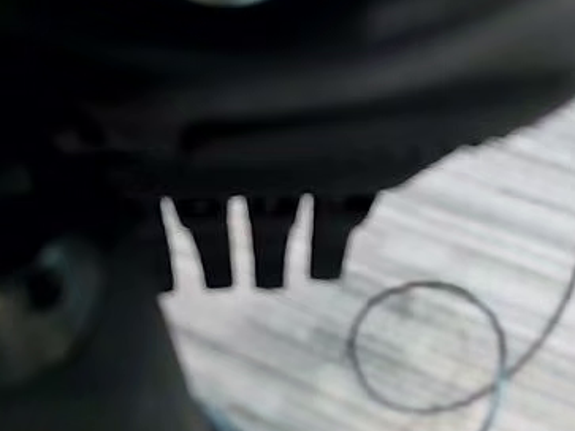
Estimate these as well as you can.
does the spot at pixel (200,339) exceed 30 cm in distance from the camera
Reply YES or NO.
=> YES.
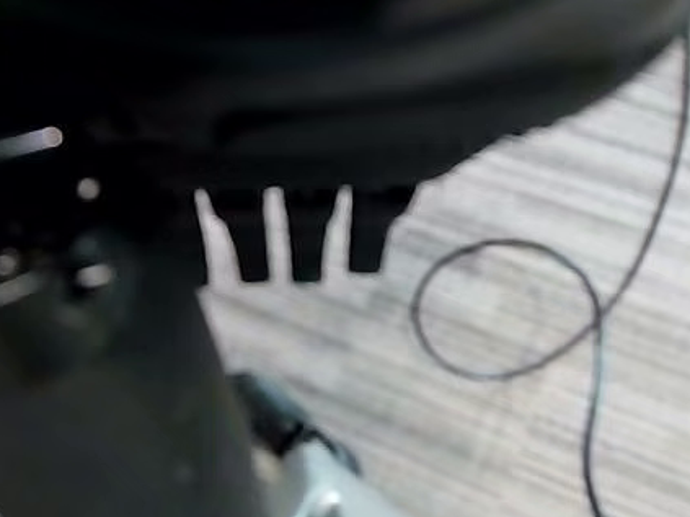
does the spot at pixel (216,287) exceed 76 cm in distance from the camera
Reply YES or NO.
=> NO.
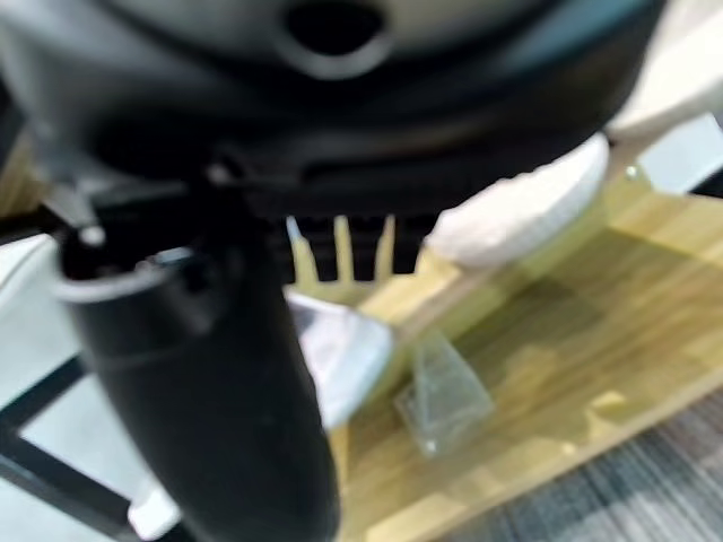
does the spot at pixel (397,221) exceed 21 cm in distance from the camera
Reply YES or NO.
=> NO.
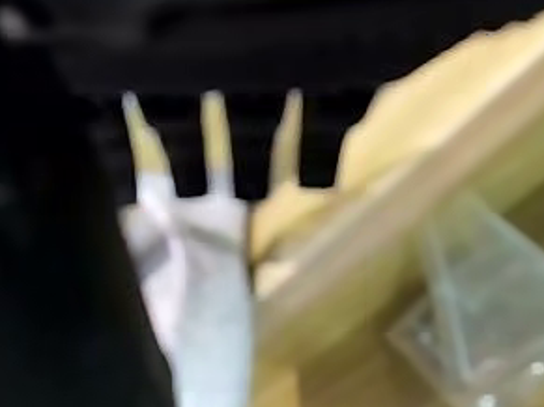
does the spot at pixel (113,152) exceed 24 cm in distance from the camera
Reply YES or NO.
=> NO.
